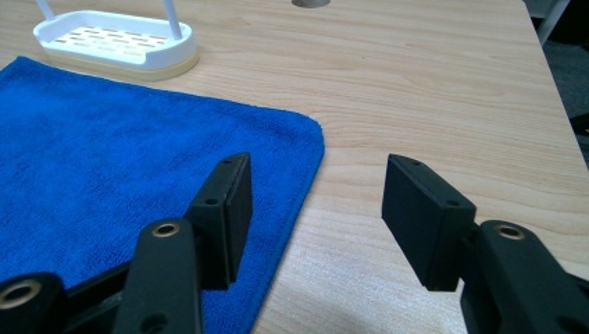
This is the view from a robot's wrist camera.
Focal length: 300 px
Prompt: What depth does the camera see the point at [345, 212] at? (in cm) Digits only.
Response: 16.8

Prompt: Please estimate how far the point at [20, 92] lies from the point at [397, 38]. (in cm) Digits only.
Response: 34.7

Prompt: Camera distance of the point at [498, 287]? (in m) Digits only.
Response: 0.056

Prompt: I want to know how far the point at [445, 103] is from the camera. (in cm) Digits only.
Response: 23.1

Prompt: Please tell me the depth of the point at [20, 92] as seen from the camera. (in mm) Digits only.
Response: 250

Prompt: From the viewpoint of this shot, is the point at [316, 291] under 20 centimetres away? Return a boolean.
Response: true

